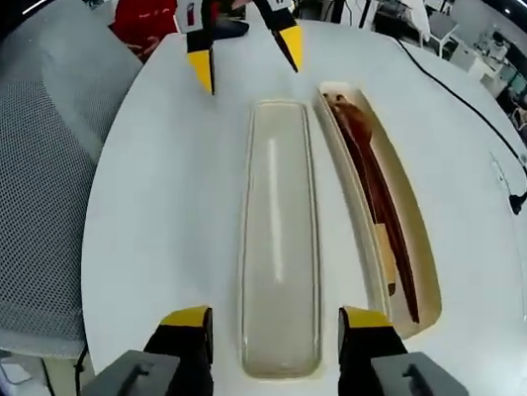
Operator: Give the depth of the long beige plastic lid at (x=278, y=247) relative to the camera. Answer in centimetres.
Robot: Roughly 14.3 centimetres
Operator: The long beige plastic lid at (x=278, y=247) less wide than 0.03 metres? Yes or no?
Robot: No
